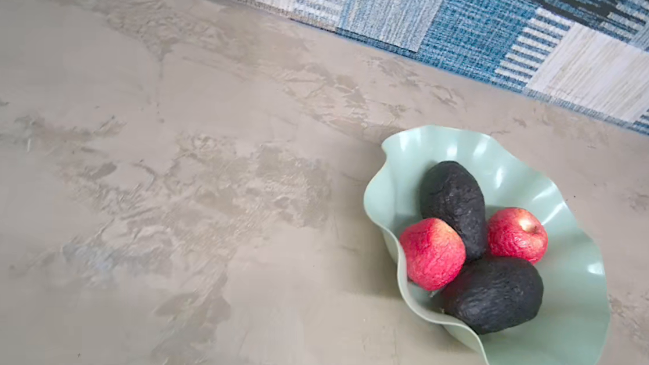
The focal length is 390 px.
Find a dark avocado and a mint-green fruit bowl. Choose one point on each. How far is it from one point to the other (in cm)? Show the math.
Dark avocado: pixel (494, 297), depth ≈ 30.4 cm
Mint-green fruit bowl: pixel (560, 340), depth ≈ 31.3 cm
Offset in the image plane ≈ 6.7 cm
Depth offset = 31.3 - 30.4 = 0.9 cm
Total distance = √(offset in the image plane² + depth offset²) = √(6.7² + 0.9²) = 6.8 cm
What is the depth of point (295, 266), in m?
0.317
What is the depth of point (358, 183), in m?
0.394
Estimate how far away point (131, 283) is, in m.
0.267
